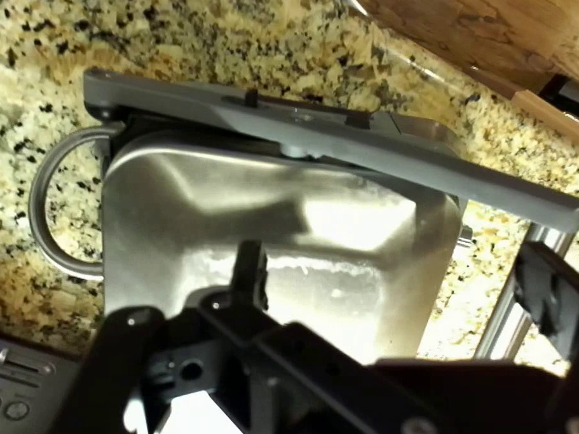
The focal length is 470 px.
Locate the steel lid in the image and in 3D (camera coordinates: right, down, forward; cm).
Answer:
[288,205], at (0.0, -0.7, 27.0)

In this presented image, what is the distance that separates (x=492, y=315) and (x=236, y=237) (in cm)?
14.7

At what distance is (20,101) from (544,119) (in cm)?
45.3

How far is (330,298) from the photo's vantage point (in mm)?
289

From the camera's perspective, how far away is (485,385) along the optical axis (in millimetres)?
88

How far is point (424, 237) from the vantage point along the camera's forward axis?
0.940 feet

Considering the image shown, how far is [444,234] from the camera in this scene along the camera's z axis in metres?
0.29

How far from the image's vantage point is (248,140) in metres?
0.28

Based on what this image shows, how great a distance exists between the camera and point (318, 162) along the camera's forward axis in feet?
0.87

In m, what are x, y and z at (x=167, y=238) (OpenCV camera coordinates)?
(-0.070, 0.012, 0.268)

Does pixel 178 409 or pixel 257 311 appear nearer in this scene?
pixel 257 311

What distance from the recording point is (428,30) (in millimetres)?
1257

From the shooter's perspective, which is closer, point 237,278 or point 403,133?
point 237,278

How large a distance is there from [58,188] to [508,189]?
1.199 ft

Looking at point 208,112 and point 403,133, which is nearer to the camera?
point 208,112

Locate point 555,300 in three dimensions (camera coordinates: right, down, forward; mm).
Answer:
(77, 24, 132)

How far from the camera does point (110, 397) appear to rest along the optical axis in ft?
0.28

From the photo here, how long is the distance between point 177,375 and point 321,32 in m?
0.31
